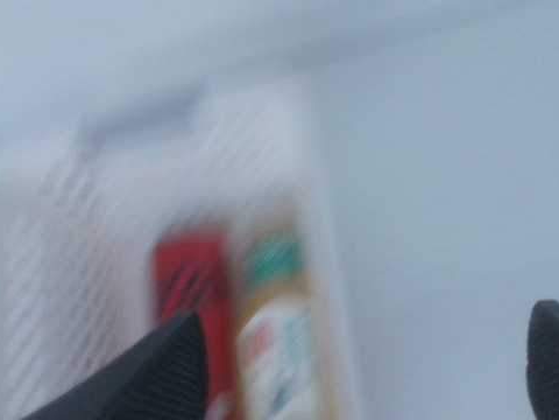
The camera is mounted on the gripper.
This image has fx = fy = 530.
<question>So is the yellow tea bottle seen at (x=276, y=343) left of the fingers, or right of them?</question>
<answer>For the yellow tea bottle seen at (x=276, y=343), it's left.</answer>
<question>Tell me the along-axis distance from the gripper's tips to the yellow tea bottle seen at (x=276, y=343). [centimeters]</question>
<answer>Roughly 20.8 cm.</answer>
